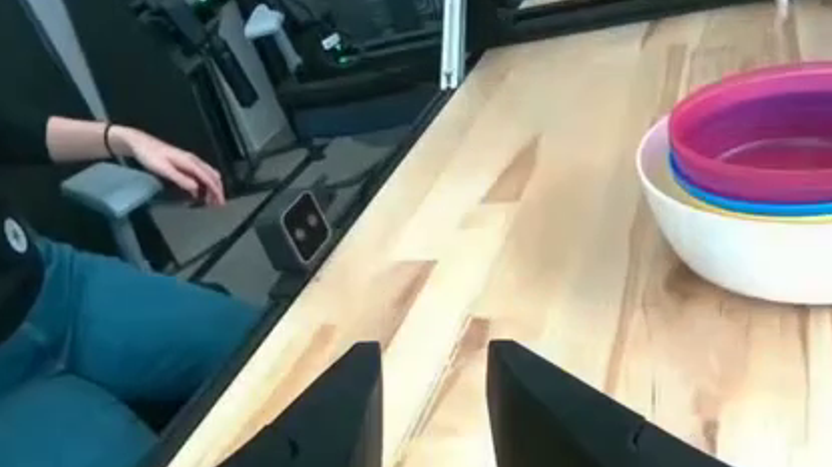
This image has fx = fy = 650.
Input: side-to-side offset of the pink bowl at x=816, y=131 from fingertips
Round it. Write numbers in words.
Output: right: twenty-three centimetres
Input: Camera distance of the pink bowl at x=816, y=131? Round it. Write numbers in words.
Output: thirty-six centimetres
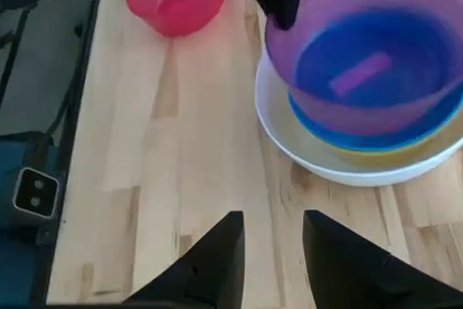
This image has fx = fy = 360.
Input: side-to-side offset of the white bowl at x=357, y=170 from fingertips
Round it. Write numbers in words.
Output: right: six centimetres
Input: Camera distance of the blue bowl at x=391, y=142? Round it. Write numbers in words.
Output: twenty-one centimetres
